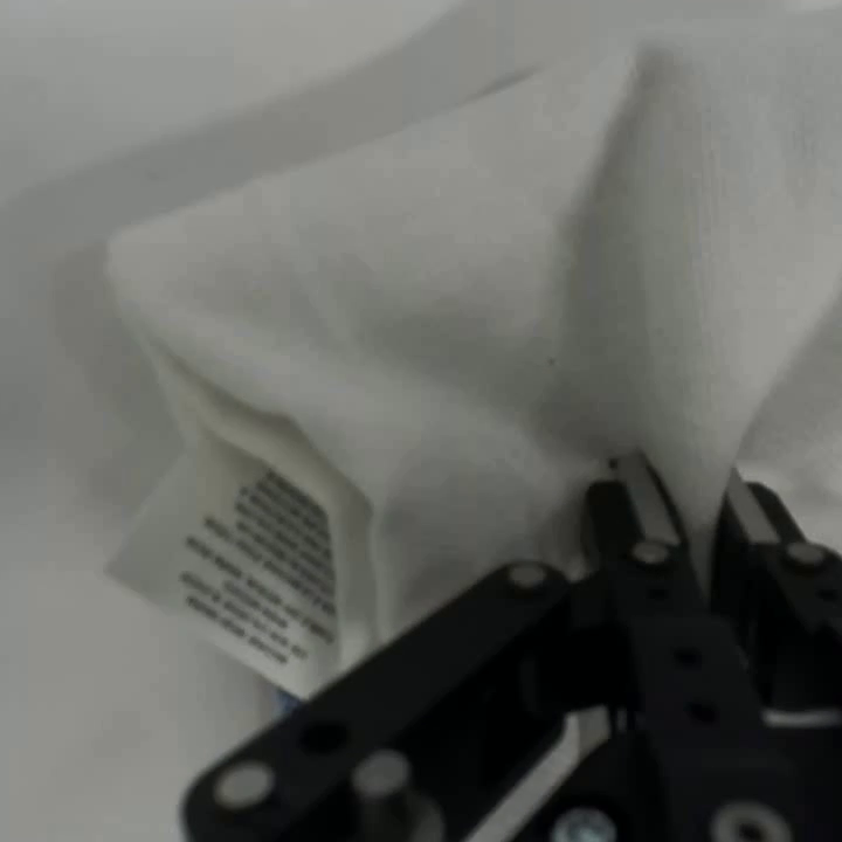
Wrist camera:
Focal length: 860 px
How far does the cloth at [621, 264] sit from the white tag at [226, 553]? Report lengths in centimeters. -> Approximately 9.1 centimeters.
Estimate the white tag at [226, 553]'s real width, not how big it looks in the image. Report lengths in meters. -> Approximately 0.042 meters.
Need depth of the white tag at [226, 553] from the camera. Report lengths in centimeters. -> Approximately 16.1 centimeters.
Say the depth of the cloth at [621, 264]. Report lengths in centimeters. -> Approximately 15.5 centimeters.
